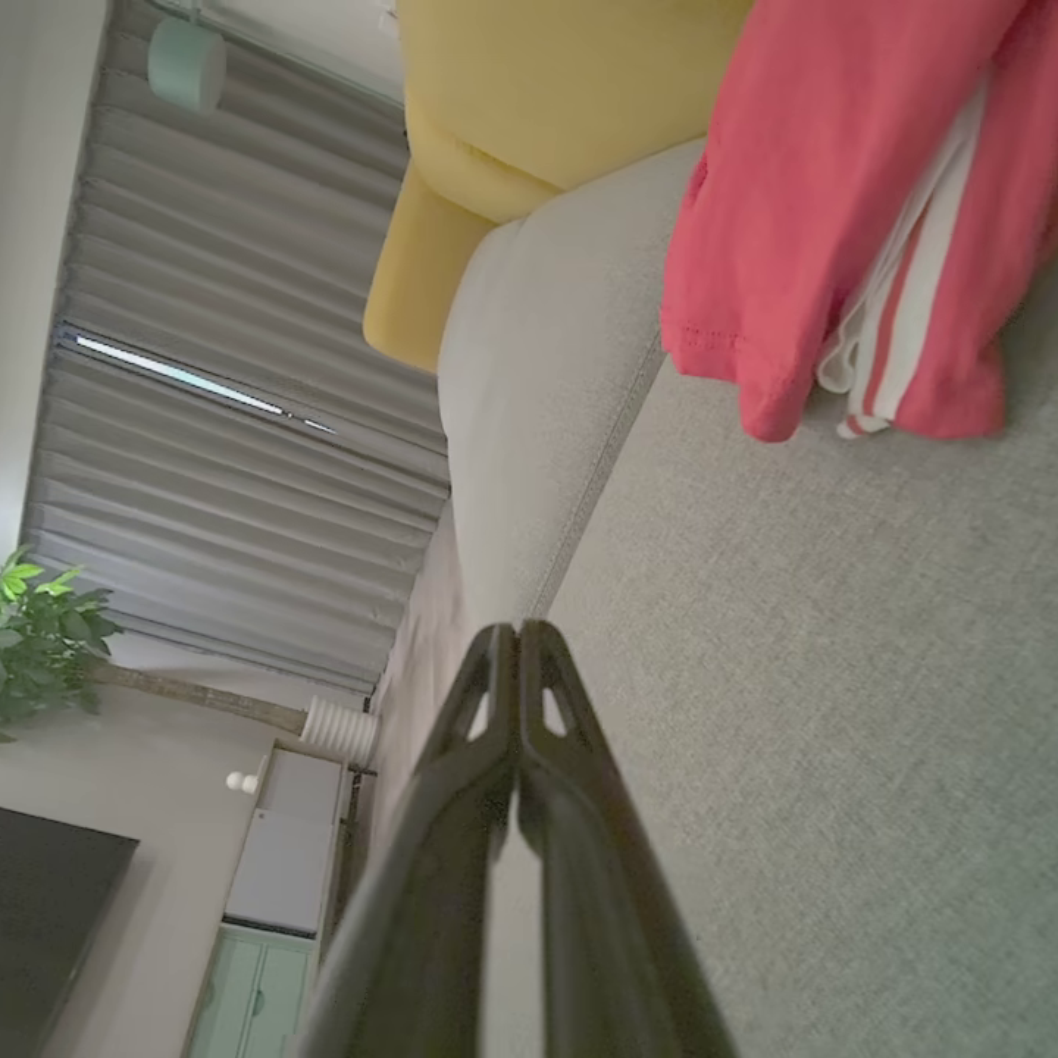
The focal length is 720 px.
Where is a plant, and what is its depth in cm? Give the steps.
Position in the image: (28, 629)
Endpoints: (2, 567), (50, 710)
Size in pixels = √((50 - 2)² + (710 - 567)²) = 151 px
True size ≈ 66.9 cm
Distance from the camera = focal length × true size / size in pixels = 720 × 66.9 / 151 = 319.0 cm
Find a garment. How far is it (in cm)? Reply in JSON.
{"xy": [877, 200], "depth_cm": 17.0}
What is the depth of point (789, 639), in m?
0.21
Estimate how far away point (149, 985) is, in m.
2.40
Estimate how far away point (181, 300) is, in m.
3.36
